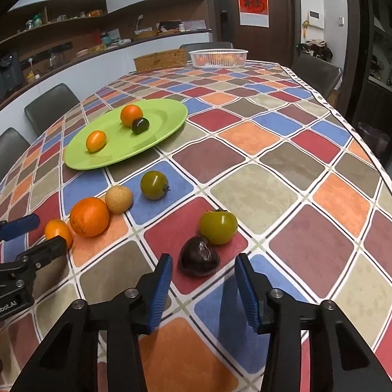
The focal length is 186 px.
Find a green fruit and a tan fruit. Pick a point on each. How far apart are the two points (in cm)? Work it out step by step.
Green fruit: at (154, 184), depth ≈ 16.7 cm
Tan fruit: at (118, 198), depth ≈ 16.0 cm
Gap in the image plane ≈ 3.6 cm
Depth gap = 16.7 - 16.0 = 0.7 cm
Straight-line distance = √(gap in the image plane² + depth gap²) = √(3.6² + 0.7²) = 3.7 cm
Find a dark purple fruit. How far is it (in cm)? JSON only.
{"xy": [199, 259], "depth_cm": 12.0}
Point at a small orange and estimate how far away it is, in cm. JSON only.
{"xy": [57, 231], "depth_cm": 13.8}
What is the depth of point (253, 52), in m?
1.57
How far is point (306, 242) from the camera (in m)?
0.14
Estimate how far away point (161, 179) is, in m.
0.17
